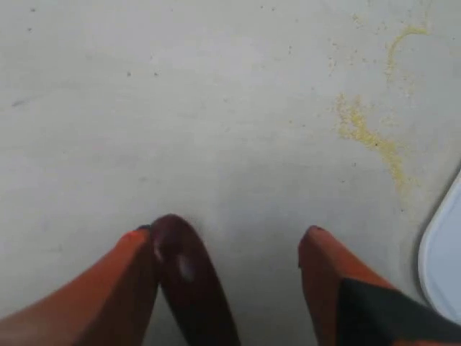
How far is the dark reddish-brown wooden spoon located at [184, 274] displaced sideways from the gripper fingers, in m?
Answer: left: 0.017 meters
